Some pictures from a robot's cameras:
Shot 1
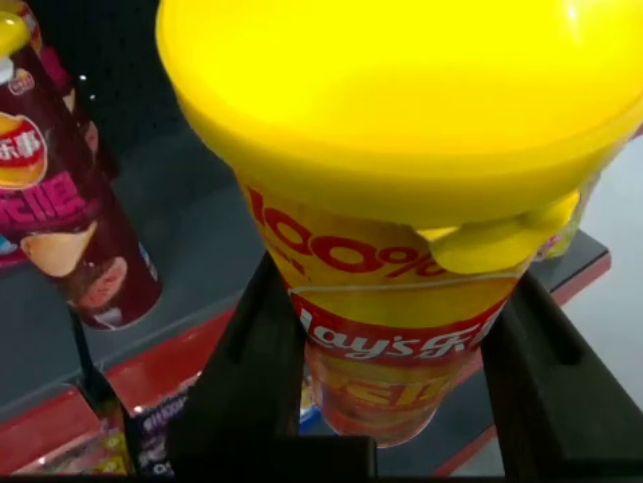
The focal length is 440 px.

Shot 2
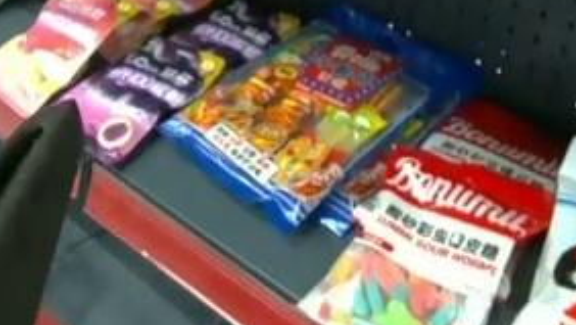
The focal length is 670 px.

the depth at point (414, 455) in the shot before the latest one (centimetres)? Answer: Depth: 104.2 centimetres.
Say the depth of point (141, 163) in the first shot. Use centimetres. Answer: About 50.6 centimetres.
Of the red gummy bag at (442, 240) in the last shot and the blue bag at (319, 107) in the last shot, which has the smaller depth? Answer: The red gummy bag is nearer.
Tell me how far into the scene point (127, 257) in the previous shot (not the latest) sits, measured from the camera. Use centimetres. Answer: Approximately 31.3 centimetres.
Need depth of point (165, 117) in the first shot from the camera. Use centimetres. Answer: That's 54.4 centimetres.
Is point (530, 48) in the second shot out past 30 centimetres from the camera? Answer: Yes.
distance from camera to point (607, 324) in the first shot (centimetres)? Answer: I'd say 134.2 centimetres.
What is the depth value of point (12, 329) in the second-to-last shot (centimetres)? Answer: About 35.9 centimetres from the camera.
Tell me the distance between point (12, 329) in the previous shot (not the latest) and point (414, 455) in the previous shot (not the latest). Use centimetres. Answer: Best guess: 94.8 centimetres.
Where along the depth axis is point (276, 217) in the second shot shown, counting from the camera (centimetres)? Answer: That's 52.5 centimetres.
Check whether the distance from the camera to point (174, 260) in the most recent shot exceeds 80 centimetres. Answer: No.
